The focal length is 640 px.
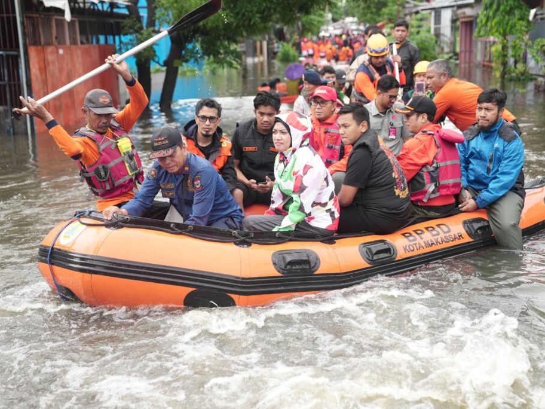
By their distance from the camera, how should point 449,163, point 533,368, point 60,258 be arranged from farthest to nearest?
point 449,163
point 60,258
point 533,368

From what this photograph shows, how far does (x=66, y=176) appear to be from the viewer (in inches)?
403

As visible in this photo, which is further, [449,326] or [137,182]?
[137,182]

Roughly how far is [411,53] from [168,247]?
5.95m

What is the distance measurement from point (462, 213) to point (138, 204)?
124 inches

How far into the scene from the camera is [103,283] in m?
4.92

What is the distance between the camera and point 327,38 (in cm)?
4868

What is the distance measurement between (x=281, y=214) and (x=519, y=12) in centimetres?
1729

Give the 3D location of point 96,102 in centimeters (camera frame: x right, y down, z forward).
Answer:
(-152, -88, 551)

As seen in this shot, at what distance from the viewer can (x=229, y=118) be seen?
1626cm

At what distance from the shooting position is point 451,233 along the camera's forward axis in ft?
19.7

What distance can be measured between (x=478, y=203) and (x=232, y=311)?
2787 mm

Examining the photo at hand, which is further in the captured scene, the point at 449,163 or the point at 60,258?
the point at 449,163

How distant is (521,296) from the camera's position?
529 centimetres

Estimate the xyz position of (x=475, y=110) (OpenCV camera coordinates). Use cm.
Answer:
(215, -99, 670)

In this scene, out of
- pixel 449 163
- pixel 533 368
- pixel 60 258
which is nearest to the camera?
pixel 533 368

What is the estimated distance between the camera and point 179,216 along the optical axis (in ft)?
18.2

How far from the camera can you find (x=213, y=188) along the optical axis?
5.19 meters

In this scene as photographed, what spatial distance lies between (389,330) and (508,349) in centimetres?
84

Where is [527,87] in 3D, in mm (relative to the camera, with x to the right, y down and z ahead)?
(8186, -3743, 20314)

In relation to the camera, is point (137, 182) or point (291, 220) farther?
point (137, 182)

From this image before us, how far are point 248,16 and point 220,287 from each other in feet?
38.3

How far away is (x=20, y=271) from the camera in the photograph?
6.10 m
